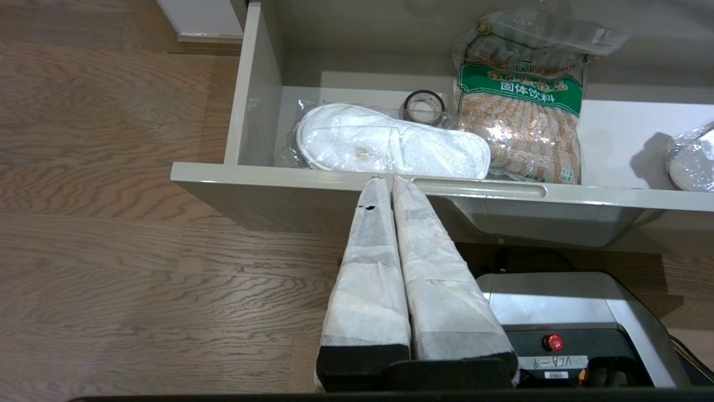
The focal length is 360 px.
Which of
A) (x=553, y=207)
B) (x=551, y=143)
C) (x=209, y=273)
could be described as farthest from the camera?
(x=209, y=273)

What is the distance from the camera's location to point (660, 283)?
0.898 m

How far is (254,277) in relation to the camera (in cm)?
92.0

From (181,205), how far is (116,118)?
0.347 metres

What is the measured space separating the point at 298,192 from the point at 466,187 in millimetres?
159

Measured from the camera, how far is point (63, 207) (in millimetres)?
977

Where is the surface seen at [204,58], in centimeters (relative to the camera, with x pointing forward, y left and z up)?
(110.8, 46.9, 45.1)

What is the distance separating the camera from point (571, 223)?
38.6cm

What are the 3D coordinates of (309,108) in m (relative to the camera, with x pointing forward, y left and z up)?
(0.576, 0.077, 0.156)

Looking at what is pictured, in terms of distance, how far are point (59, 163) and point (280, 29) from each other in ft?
2.830

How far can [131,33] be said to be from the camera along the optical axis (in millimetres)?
1134

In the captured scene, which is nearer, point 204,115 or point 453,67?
point 453,67

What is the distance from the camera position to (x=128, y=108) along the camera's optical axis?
1060 millimetres

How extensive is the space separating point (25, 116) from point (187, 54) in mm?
491

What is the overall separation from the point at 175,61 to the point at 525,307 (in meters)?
1.150

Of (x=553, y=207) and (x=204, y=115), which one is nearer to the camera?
(x=553, y=207)

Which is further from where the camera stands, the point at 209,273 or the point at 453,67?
the point at 209,273

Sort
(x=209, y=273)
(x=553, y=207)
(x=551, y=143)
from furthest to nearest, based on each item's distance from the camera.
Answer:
1. (x=209, y=273)
2. (x=551, y=143)
3. (x=553, y=207)

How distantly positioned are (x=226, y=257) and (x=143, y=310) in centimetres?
23.4

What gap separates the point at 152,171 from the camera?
39.51 inches

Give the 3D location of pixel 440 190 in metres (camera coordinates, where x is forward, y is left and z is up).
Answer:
(0.343, -0.077, 0.015)

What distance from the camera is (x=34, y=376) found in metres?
0.864

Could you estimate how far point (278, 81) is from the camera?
1.867 feet
